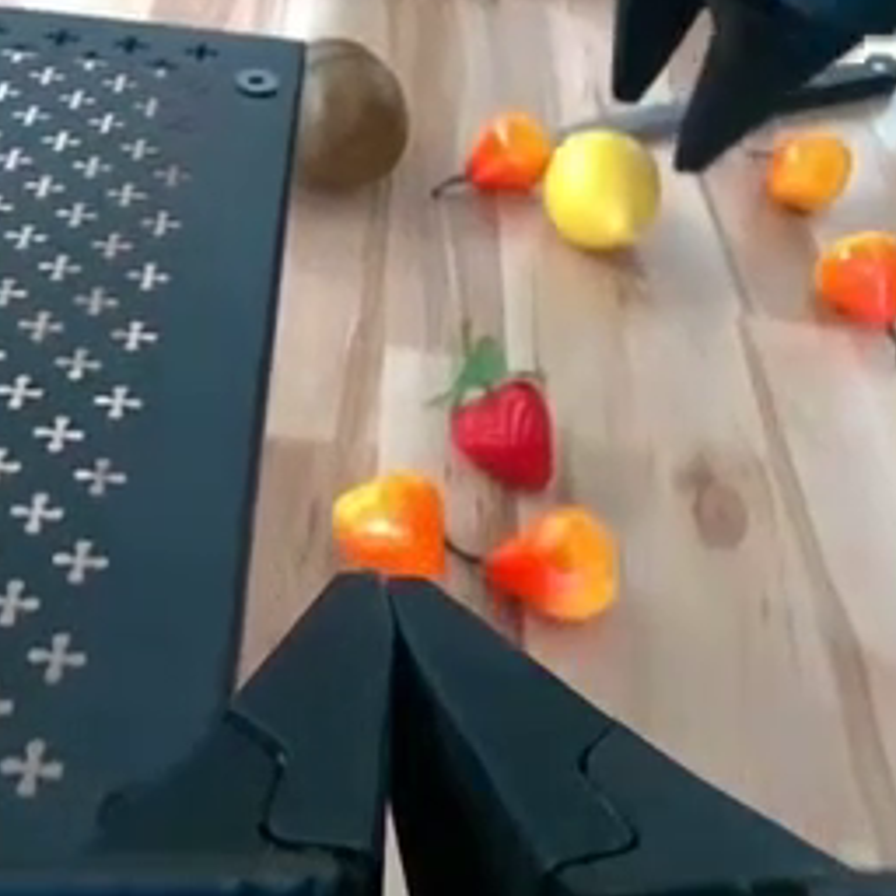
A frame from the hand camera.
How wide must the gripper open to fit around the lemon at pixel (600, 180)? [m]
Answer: 0.044 meters.
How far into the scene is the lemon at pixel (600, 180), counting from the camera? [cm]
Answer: 43.3 centimeters.
